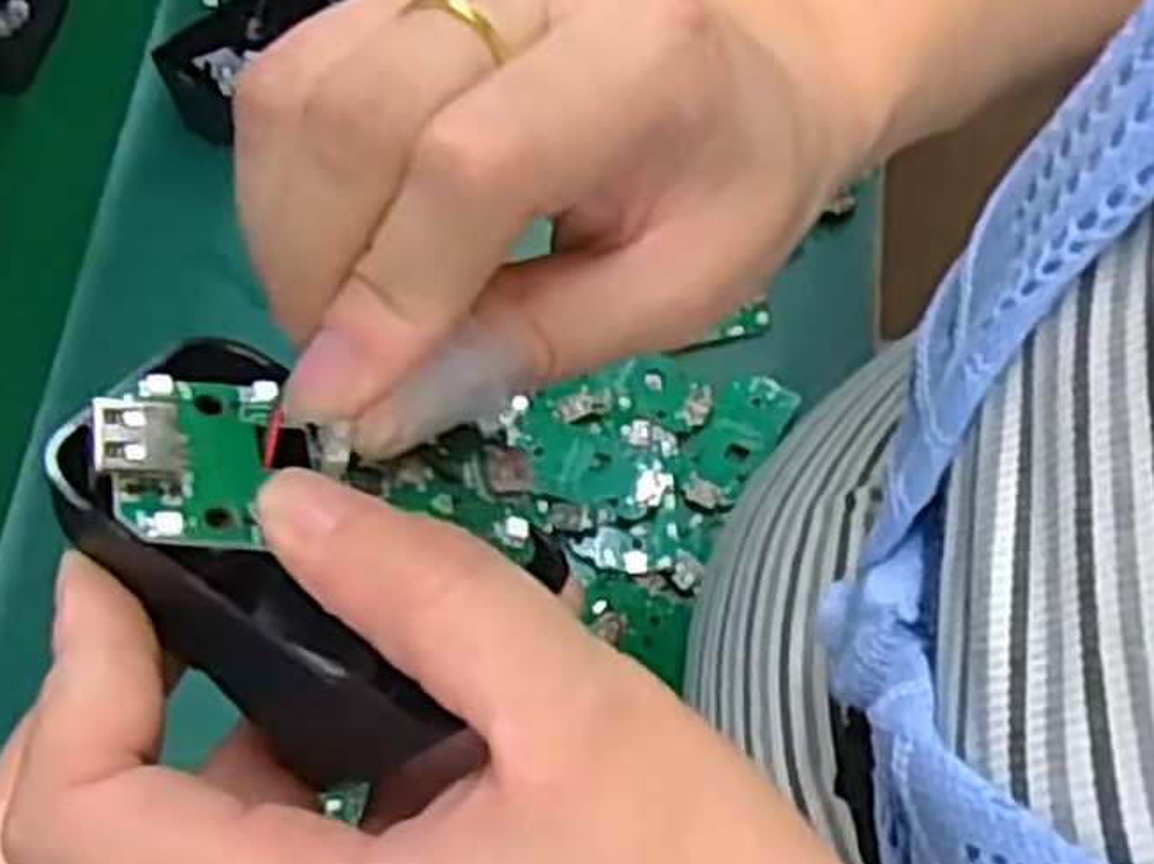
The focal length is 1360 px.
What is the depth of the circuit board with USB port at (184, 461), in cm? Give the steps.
Opposite edges: (92, 471), (272, 471)
Real span ≈ 2.5 cm
Span in pixels = 272 − 92 = 180 px
Distance = focal length × real span ÷ span in pixels = 1360 × 2.5 ÷ 180 = 18.9 cm
